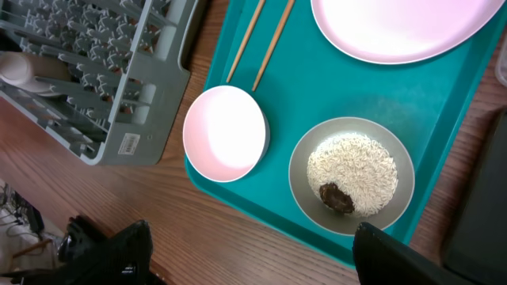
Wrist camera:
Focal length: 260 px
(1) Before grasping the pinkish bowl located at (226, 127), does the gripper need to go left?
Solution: Yes.
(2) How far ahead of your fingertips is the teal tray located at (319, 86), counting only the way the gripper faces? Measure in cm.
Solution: The teal tray located at (319, 86): 24.3 centimetres.
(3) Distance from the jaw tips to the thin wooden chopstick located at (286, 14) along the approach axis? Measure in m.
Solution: 0.298 metres in the pointing direction.
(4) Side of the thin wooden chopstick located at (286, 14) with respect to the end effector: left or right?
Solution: Right, that's it.
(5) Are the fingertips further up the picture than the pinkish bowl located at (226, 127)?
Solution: No.
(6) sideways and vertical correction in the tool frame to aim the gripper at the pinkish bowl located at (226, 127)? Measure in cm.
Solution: In the gripper frame, pointing the fingers straight at the pinkish bowl located at (226, 127) calls for a shift of 3.7 centimetres to the left and 6.1 centimetres down.
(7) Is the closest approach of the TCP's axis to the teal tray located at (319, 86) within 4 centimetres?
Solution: No.
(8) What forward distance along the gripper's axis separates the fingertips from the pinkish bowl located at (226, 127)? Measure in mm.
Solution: Roughly 263 millimetres.
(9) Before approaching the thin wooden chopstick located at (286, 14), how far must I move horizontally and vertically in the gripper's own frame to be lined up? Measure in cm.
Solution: Move the gripper 4.3 centimetres to the right and 8.3 centimetres up.
